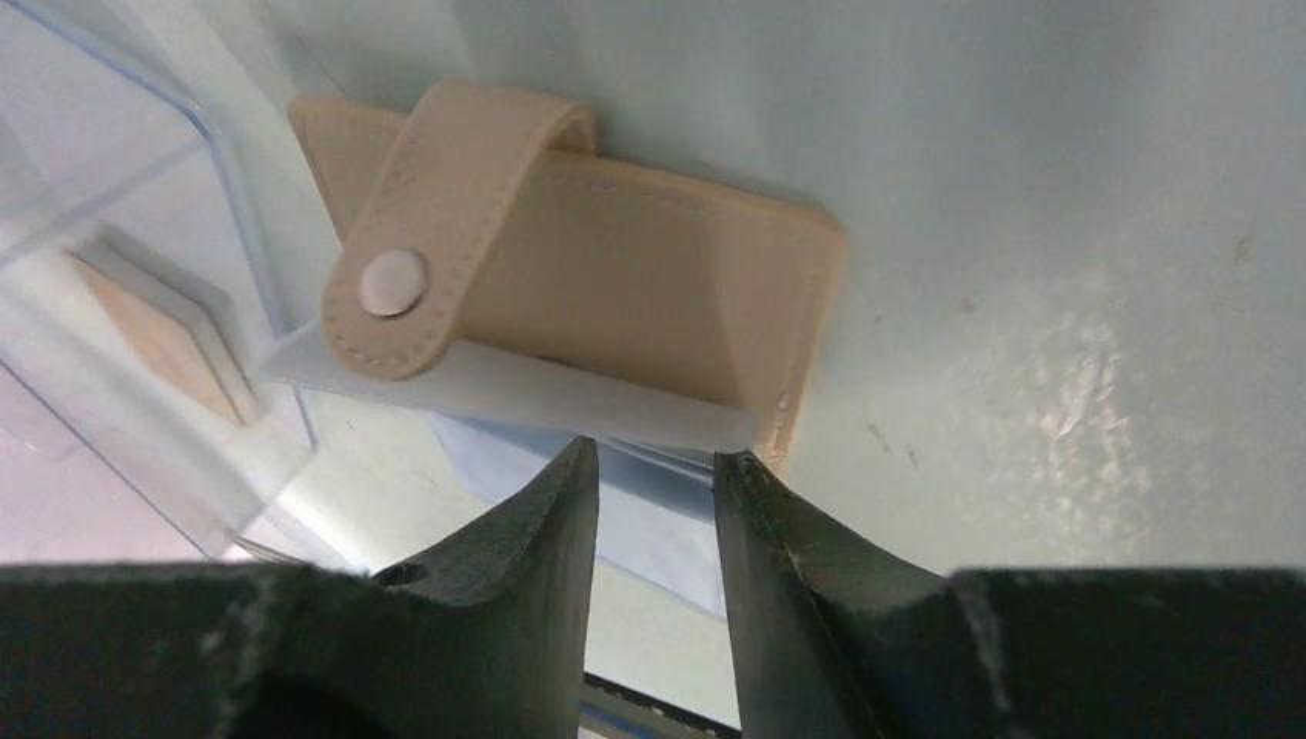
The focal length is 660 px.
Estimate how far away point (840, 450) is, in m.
0.132
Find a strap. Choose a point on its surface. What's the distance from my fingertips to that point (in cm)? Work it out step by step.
Where the fingertips would meet: at (656, 448), depth ≈ 14.9 cm
Strap: at (478, 131), depth ≈ 9.1 cm
Forward = object depth - fingertip depth = 9.1 - 14.9 = -5.8 cm
Right of the fingertips ≈ -2.4 cm
Down from the fingertips ≈ -5.0 cm
Straight-line distance = √(forward² + right² + down²) = √((-5.8)² + (-2.4)² + (-5.0)²) = 8.0 cm
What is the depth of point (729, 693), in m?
0.291
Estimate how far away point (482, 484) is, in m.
0.214
